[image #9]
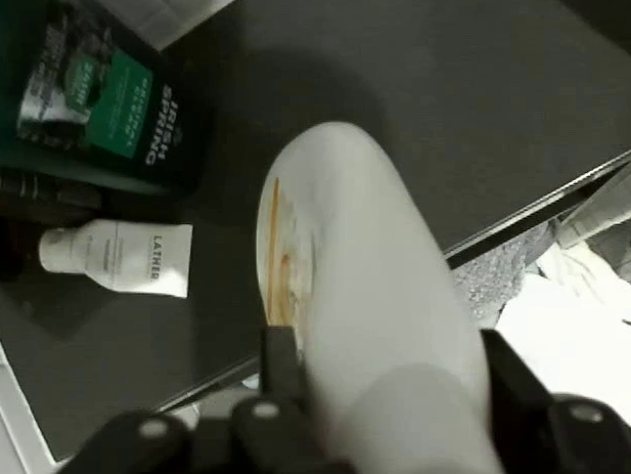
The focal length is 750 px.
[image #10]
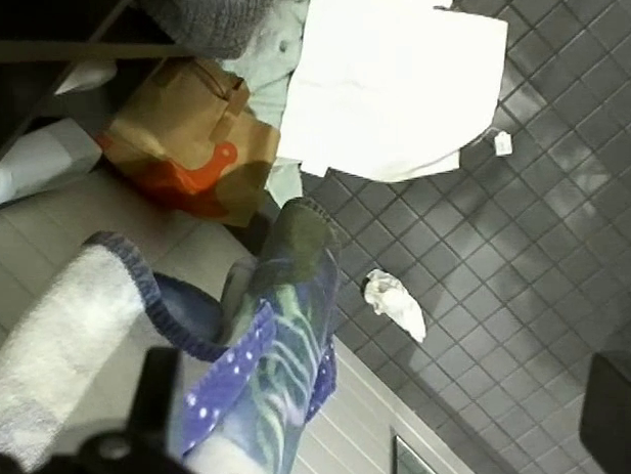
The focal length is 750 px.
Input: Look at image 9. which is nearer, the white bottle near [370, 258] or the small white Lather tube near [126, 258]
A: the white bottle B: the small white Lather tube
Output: A
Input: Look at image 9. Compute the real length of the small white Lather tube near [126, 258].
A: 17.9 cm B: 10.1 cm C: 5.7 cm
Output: B
